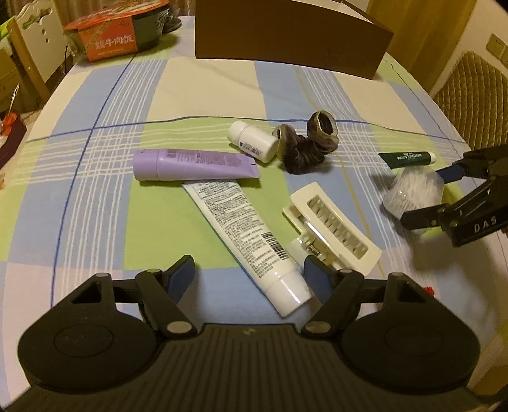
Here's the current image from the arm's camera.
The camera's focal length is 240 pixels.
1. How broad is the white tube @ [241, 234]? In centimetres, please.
3 cm.
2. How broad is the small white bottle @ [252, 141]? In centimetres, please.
3 cm.
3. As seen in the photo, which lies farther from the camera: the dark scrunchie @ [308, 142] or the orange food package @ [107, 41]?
The orange food package.
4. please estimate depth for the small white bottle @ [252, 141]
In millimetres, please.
218 mm.
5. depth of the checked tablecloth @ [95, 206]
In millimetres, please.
186 mm.
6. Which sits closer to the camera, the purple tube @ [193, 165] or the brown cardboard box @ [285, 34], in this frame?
The purple tube.
